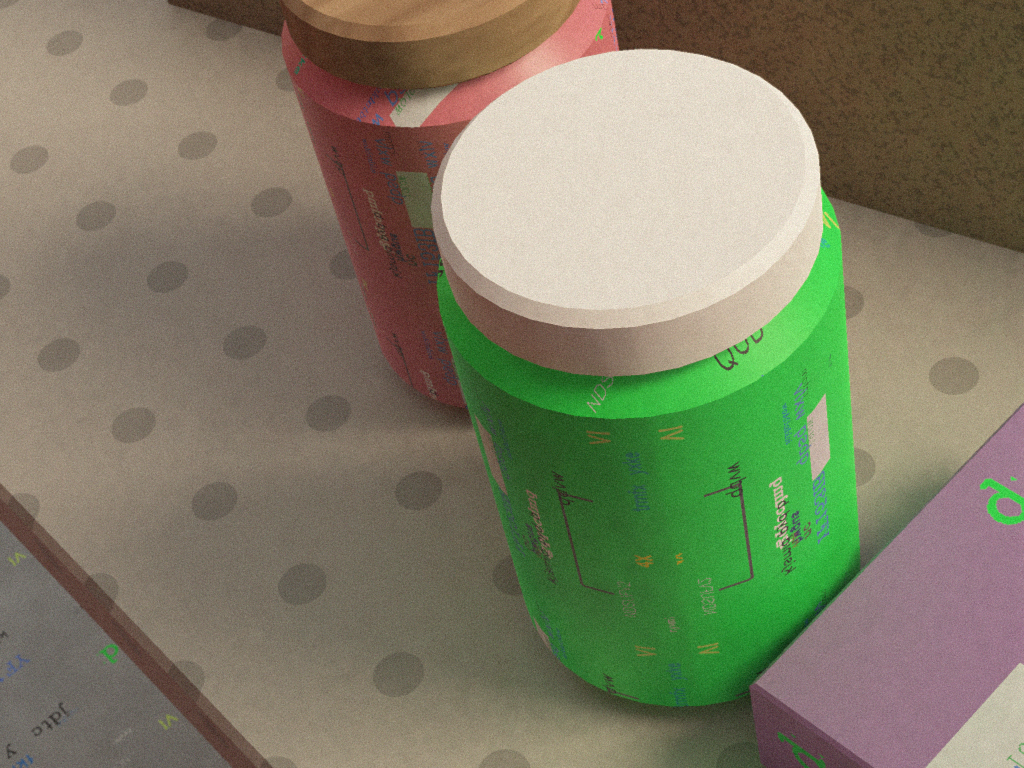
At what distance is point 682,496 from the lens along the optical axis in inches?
12.65

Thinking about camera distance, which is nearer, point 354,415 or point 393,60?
point 393,60

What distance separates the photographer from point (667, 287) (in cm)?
29.4

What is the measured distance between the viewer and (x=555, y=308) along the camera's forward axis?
0.296m

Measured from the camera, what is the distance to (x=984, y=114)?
0.410 m

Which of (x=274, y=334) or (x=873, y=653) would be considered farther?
(x=274, y=334)

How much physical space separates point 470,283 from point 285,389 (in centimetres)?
15.0

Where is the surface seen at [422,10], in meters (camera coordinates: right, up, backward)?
(-0.016, 0.066, -0.351)

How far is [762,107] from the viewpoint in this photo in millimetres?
315

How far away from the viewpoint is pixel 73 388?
1.501 ft

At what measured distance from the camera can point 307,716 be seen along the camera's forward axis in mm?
391

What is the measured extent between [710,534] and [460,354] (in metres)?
0.052

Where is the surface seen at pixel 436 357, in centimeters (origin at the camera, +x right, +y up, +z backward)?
(-1.6, 0.6, -41.5)

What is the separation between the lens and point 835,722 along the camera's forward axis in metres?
0.338

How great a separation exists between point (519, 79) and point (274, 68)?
0.171 m

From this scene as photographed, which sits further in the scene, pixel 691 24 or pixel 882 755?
pixel 691 24

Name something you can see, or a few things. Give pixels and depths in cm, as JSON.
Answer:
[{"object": "jar", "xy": [654, 365], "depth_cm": 30.0}]

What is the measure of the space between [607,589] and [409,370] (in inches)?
3.87
